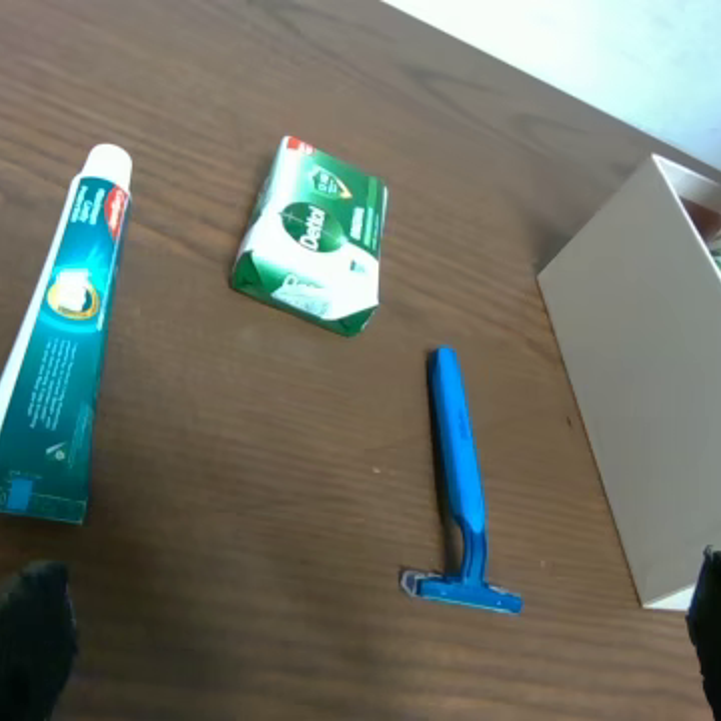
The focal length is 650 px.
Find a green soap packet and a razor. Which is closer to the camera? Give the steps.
Green soap packet: at (309, 257), depth ≈ 25.5 cm
Razor: at (459, 589), depth ≈ 21.7 cm
Comparison: 21.7 < 25.5
Answer: razor
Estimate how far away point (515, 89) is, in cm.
54.3
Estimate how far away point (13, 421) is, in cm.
18.1
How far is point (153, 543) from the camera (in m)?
0.191
